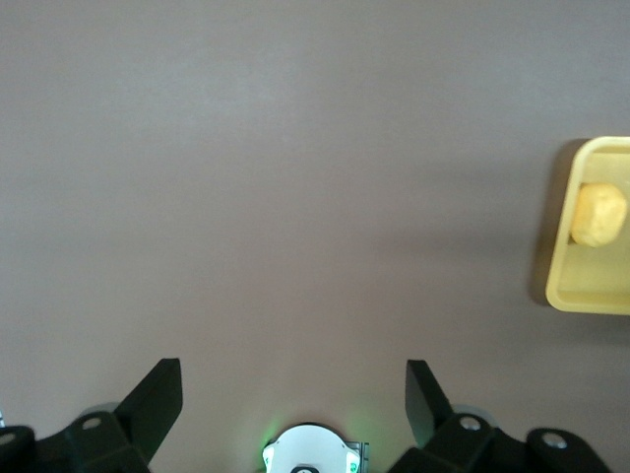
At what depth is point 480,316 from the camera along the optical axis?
2.011 ft

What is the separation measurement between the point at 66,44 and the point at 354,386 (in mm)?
716

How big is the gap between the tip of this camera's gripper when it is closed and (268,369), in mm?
551

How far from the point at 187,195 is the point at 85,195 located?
0.592 feet

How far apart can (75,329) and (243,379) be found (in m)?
0.331

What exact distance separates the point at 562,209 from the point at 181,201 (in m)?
0.582

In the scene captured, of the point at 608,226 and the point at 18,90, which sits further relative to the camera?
the point at 18,90

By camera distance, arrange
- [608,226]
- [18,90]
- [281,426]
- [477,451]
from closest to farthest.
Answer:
[477,451] → [608,226] → [18,90] → [281,426]

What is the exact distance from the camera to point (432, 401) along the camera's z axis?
117 millimetres

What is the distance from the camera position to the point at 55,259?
2.205ft

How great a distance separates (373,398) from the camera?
67.5 centimetres

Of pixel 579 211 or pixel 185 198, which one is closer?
pixel 579 211

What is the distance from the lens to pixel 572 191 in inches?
20.85

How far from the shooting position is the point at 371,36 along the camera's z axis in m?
0.520

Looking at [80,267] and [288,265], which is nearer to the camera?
[288,265]

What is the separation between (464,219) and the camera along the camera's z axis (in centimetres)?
57.5

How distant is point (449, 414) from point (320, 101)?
1.663 ft

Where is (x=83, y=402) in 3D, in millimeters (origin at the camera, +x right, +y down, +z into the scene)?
(-468, 322, 753)

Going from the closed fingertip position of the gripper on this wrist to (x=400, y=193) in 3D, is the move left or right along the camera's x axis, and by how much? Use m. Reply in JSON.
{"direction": "right", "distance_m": 0.134}

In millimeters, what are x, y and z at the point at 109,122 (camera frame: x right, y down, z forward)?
(-327, -185, 594)

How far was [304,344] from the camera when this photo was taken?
2.168 ft

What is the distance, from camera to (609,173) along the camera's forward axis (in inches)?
20.95

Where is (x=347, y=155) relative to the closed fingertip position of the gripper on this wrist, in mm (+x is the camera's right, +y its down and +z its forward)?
(55, -189, 404)

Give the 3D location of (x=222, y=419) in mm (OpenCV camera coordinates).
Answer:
(-181, 341, 724)

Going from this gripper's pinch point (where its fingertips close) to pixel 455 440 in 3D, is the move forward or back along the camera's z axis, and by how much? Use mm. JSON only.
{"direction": "back", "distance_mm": 67}

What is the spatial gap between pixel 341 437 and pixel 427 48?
66.2 centimetres

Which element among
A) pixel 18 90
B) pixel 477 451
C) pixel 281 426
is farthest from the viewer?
pixel 281 426
